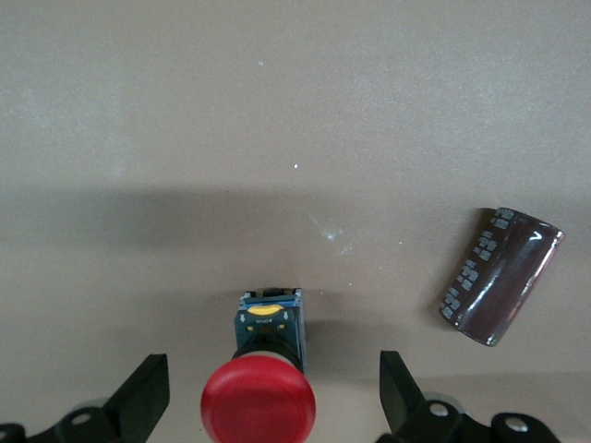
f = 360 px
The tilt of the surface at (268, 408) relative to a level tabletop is 4 deg.
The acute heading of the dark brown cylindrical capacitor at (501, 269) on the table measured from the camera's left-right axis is 65 deg.
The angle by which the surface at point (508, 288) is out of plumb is 77 deg.
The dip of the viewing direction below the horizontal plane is 80 deg.
